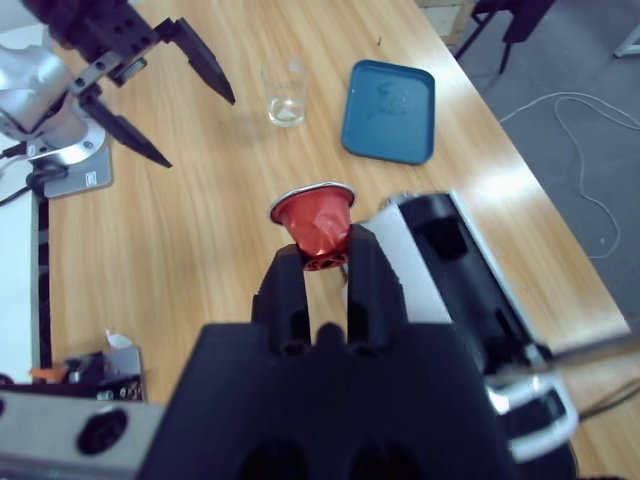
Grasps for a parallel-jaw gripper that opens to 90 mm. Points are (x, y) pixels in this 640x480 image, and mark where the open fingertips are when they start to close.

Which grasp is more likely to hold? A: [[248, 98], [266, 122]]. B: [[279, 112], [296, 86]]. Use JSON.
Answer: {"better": "B", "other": "misses"}

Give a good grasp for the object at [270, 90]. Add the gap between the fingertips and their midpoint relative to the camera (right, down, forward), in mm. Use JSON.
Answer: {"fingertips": [[262, 93], [307, 105]], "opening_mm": 84, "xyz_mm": [-76, -271, 520]}

